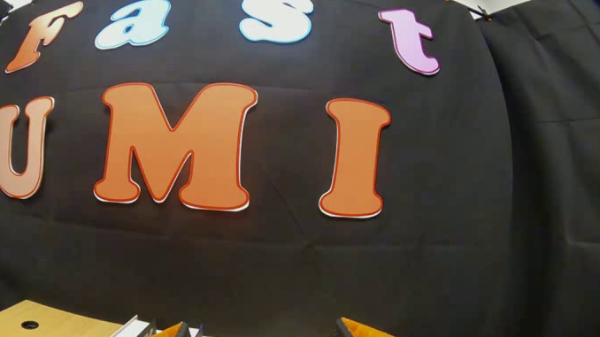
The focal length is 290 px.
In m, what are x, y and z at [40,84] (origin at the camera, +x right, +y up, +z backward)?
(-0.695, 0.311, -0.515)

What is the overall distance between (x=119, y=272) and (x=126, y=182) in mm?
264

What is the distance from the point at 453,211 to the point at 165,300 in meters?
0.806

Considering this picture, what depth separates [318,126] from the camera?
0.636 meters

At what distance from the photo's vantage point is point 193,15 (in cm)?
60.7

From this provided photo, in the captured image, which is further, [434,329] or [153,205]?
[434,329]

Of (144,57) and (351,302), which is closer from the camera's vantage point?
(144,57)

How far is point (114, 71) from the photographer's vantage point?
562 mm

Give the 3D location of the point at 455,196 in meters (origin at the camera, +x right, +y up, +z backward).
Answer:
(0.434, -0.072, -0.705)

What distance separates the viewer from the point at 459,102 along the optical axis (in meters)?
0.724

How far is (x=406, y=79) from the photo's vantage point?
27.24 inches

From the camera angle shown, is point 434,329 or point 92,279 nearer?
point 92,279

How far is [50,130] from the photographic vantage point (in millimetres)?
518

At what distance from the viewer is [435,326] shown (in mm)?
695

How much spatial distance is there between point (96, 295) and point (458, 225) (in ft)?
3.374

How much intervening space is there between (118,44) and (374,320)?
3.578 ft

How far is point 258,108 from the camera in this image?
2.007 ft

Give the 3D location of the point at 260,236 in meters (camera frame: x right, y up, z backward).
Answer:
(-0.086, -0.172, -0.612)

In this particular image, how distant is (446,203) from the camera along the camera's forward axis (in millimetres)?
699

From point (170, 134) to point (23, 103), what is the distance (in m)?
0.511

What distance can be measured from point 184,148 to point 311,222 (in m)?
0.339
